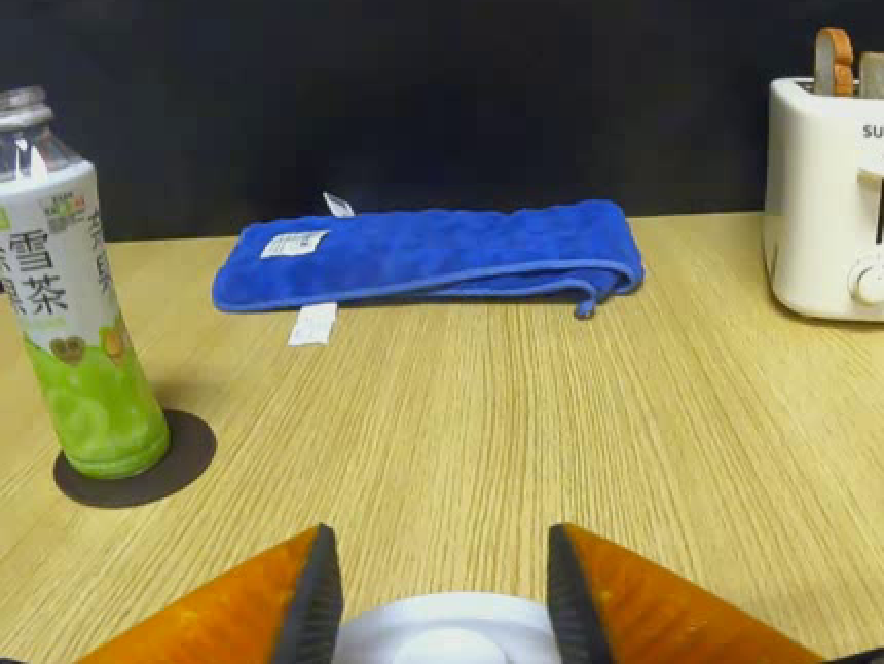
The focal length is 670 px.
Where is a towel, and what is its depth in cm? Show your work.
Pixel: (428, 253)
Opposite edges: (227, 257), (642, 257)
Size in pixels = 642 − 227 = 415 px
Physical size ≈ 40.1 cm
Distance = focal length × physical size ÷ size in pixels = 670 × 40.1 ÷ 415 = 64.7 cm
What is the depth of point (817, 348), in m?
0.43
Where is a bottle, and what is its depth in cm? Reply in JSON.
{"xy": [62, 315], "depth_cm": 29.2}
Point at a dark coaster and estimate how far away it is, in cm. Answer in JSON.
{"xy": [186, 455], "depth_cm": 35.5}
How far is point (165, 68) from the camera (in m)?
0.73
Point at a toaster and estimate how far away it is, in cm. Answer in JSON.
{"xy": [864, 198], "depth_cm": 40.8}
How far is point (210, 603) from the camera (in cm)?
10.7
